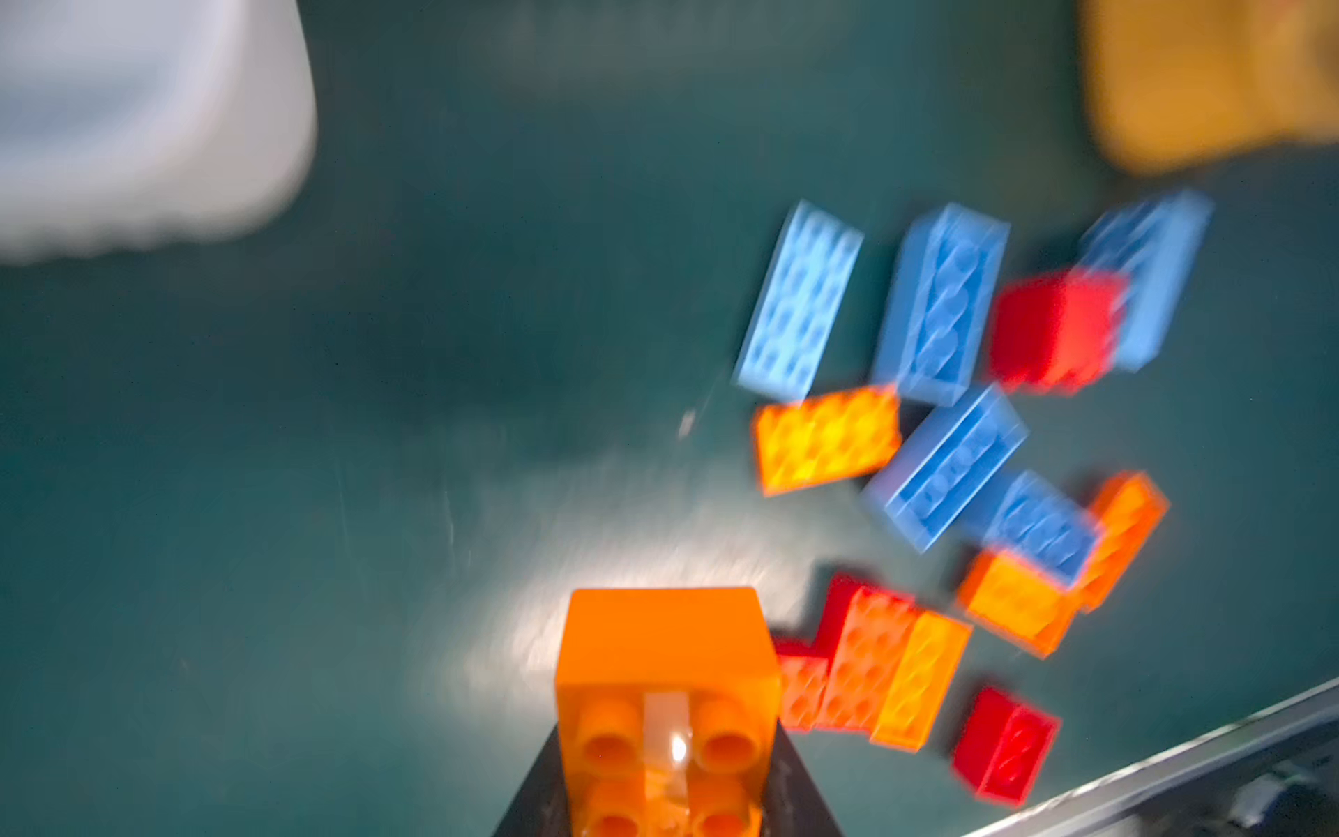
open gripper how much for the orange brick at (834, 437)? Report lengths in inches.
roughly 1.4 in
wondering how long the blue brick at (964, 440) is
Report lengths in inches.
roughly 2.9 in
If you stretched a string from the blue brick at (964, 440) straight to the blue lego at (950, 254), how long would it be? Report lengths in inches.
roughly 2.9 in
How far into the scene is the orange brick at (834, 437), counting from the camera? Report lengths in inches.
roughly 8.1 in
